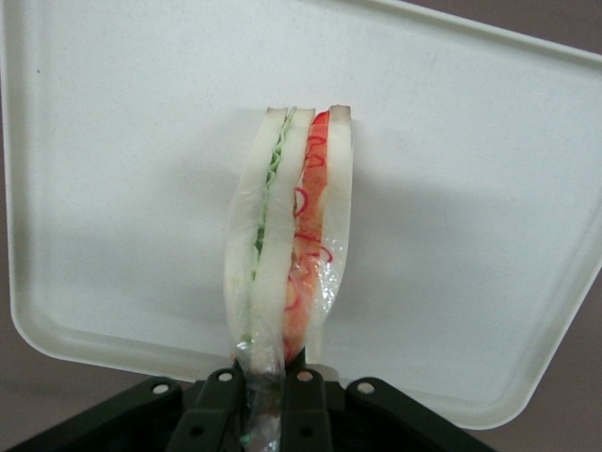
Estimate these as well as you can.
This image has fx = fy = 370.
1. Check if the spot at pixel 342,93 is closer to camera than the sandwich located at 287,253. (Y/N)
N
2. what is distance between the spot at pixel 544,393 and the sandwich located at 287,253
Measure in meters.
about 0.272m
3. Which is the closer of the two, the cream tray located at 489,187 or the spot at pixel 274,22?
the spot at pixel 274,22
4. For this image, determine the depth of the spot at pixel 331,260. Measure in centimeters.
about 14.2cm
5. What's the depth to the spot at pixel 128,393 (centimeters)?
about 10.8cm
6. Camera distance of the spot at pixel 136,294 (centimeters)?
about 25.4cm
